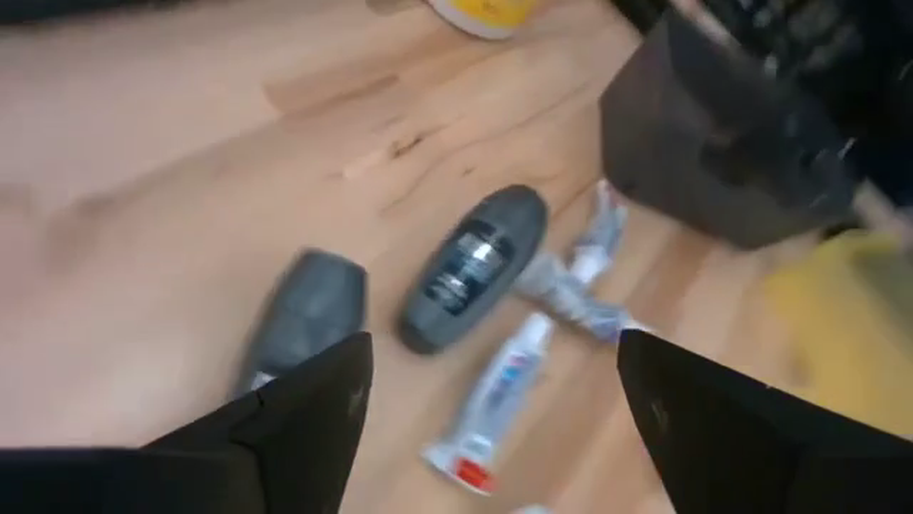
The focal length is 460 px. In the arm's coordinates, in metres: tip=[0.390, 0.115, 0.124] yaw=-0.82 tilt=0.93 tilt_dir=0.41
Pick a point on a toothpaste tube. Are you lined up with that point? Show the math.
Toothpaste tube: pixel (461, 454)
Going straight down, the gripper lands at: (367, 428)
Gap right in the image ≈ 0.047 m
Gap up in the image ≈ -0.010 m
Image right, in the arm's axes = (cos(yaw), sin(yaw)) = (cos(-0.82), sin(-0.82)) = (0.682, -0.731)
Image up, in the arm's axes = (-sin(yaw), cos(yaw)) = (0.731, 0.682)
Move = gap right × image right + gap up × image up = 0.047 × (0.682, -0.731) + (-0.010) × (0.731, 0.682) = (0.025, -0.041) m
New position = tip + move = (0.390, 0.115) + (0.025, -0.041) = (0.415, 0.074) m
Distance to move = √(0.025² + (-0.041)²) = 0.048 m
Lined up (within 0.02 m)? 0.048 ≥ 0.02, so no
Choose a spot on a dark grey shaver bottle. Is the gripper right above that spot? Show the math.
Dark grey shaver bottle: pixel (471, 271)
Going straight down, the gripper lands at: (367, 428)
Gap right in the image ≈ 0.037 m
Gap up in the image ≈ 0.072 m
Image right, in the arm's axes = (cos(yaw), sin(yaw)) = (cos(-0.82), sin(-0.82)) = (0.682, -0.731)
Image up, in the arm's axes = (-sin(yaw), cos(yaw)) = (0.731, 0.682)
Move = gap right × image right + gap up × image up = 0.037 × (0.682, -0.731) + 0.072 × (0.731, 0.682) = (0.078, 0.022) m
New position = tip + move = (0.390, 0.115) + (0.078, 0.022) = (0.468, 0.137) m
Distance to move = √(0.078² + 0.022²) = 0.081 m
Lined up (within 0.02 m)? 0.081 ≥ 0.02, so no
